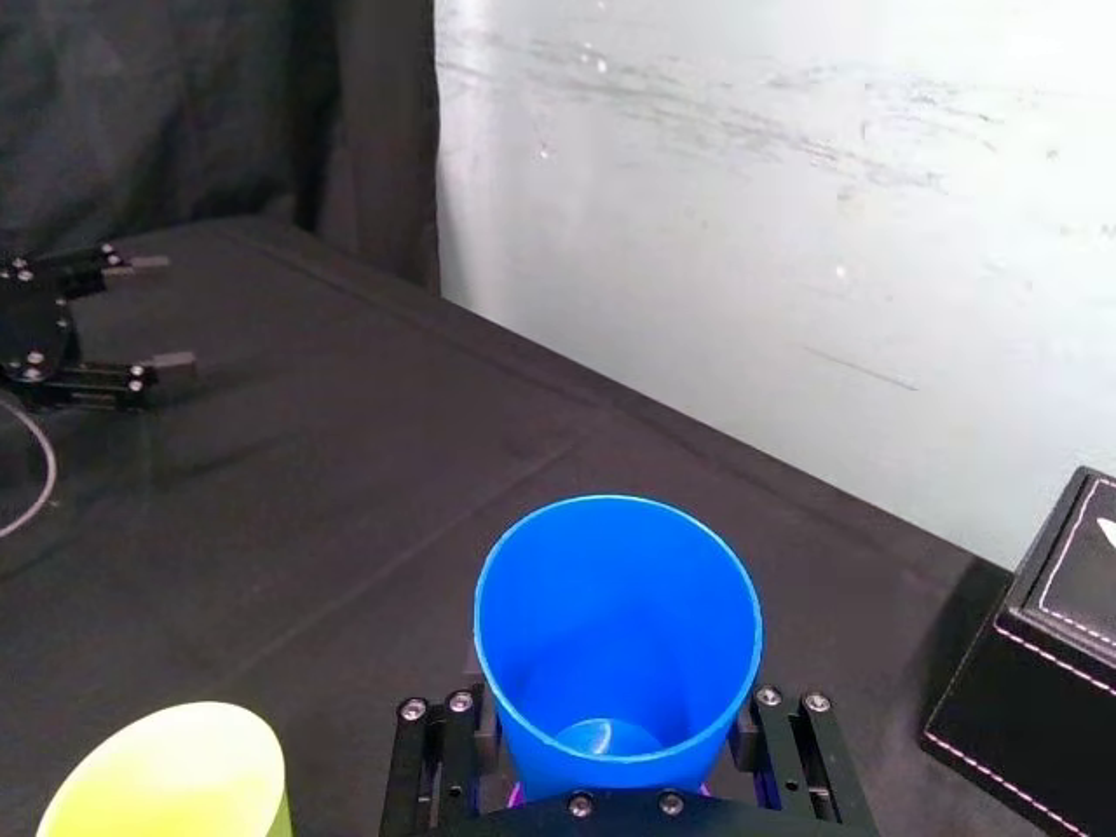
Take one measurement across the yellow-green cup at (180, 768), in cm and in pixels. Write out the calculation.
True size ~ 6.1 cm
Edge pixels: (75, 768), (285, 768)
Size in pixels = 285 - 75 = 210 px
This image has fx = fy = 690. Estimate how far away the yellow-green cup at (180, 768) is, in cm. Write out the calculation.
Depth = focal length * true size / size in pixels = 690 * 6.1 / 210 = 20.0 cm
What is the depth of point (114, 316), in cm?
60.6
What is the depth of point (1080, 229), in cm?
51.9
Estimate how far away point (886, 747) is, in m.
0.309
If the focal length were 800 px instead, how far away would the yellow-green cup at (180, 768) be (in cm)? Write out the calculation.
Depth = focal length * true size / size in pixels = 800 * 6.1 / 210 = 23.2 cm
